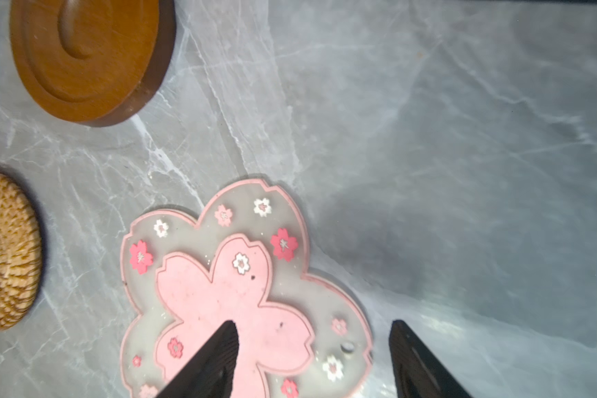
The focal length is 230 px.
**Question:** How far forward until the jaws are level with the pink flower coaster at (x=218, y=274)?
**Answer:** 0.038 m

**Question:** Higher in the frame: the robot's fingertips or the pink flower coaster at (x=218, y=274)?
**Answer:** the pink flower coaster at (x=218, y=274)

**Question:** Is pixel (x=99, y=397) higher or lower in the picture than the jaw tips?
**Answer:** lower

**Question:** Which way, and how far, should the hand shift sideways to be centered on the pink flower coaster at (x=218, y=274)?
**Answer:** left by 0.055 m

